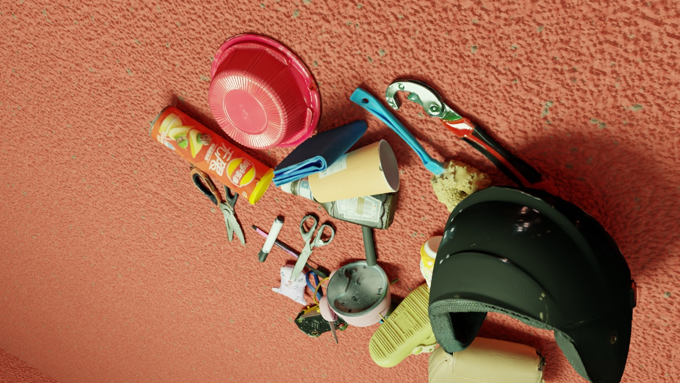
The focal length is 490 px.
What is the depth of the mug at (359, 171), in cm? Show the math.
Edges: (308, 178), (398, 165)
Actual span across the line of sight ≈ 13.6 cm
Apparent span = sqrt((398 - 308)^2 + (178 - 165)^2) = 91 px
Depth = focal length * actual span / apparent span = 490 * 13.6 / 91 = 73.2 cm
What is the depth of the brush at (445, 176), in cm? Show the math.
Edges: (359, 87), (462, 200)
Actual span across the line of sight ≈ 21.8 cm
Apparent span = sqrt((462 - 359)^2 + (200 - 87)^2) = 153 px
Depth = focal length * actual span / apparent span = 490 * 21.8 / 153 = 69.8 cm
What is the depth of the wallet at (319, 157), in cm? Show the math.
Edges: (275, 185), (362, 120)
Actual span across the line of sight ≈ 15.7 cm
Apparent span = sqrt((362 - 275)^2 + (185 - 120)^2) = 109 px
Depth = focal length * actual span / apparent span = 490 * 15.7 / 109 = 70.6 cm
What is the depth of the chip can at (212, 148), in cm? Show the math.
Edges: (157, 116), (266, 190)
Actual span across the line of sight ≈ 23.0 cm
Apparent span = sqrt((266 - 157)^2 + (190 - 116)^2) = 132 px
Depth = focal length * actual span / apparent span = 490 * 23.0 / 132 = 85.4 cm
